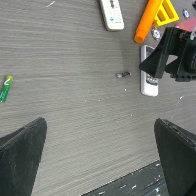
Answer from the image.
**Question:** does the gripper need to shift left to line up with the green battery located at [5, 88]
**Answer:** Yes

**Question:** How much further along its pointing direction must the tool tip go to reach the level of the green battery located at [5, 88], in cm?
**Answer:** 11.4 cm

